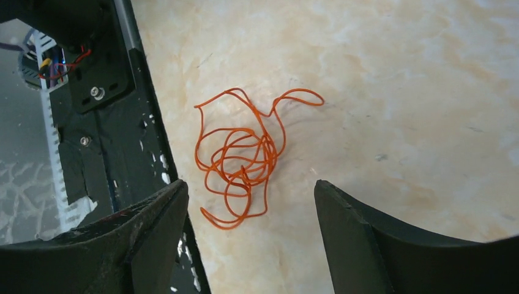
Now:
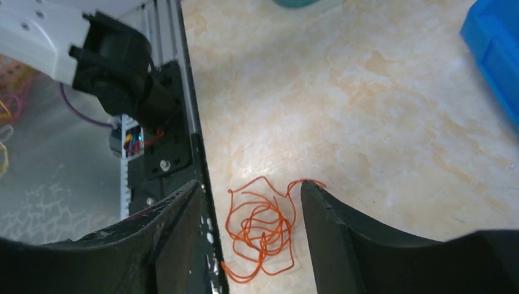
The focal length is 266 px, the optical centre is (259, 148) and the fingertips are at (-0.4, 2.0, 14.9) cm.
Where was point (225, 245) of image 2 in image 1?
[193, 183]
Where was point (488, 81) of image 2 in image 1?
out of view
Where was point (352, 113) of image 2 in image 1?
[338, 3]
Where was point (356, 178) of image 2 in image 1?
[345, 88]
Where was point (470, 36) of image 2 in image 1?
out of view
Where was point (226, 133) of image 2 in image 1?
[175, 46]
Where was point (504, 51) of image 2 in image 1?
out of view
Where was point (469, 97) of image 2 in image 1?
out of view
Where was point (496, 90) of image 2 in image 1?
out of view
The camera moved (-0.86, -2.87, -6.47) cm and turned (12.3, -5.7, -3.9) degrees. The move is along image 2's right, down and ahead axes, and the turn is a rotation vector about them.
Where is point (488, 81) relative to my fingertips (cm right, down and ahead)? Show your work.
Same point in image 1: out of view, so can't triangulate
Depth ≈ 24.7 cm
Right of the camera ≈ 21.6 cm
Down from the camera ≈ -6.3 cm
From the fingertips = (right, down, depth) - fingertips = (21.6, -6.3, 24.7) - (-0.4, 2.0, 14.9) = (22.0, -8.3, 9.8) cm
Between the fingers? no
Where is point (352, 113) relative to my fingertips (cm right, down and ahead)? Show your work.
Same point in image 1: (338, 3)
Lens distortion: small
Corrected for the turn = (338, 3) rotated by (-12.3, 5.7, 3.9) degrees = (367, 73)
Disparity in y = 73 - 113 = -40 px
Pixels from centre = 73 - 148 = -75 px
Depth = (focal length × move down - pixels from centre × move ahead) / disparity = (266 × (-2.87) - (-75) × (-6.47)) / (-40) = (-763.42 - 485.25) / (-40) = -1248.67 / (-40) = 31.2 cm
Right of the camera = (x - centre x) × depth / focal length = (352 - 259) × 31.2 / 266 = 10.9 cm
Down from the camera = (y - centre y) × depth / focal length = (113 - 148) × 31.2 / 266 = -4.1 cm
From the fingertips = (right, down, depth) - fingertips = (10.9, -4.1, 31.2) - (-0.4, 2.0, 14.9) = (11.3, -6.1, 16.3) cm
Between the fingers? no
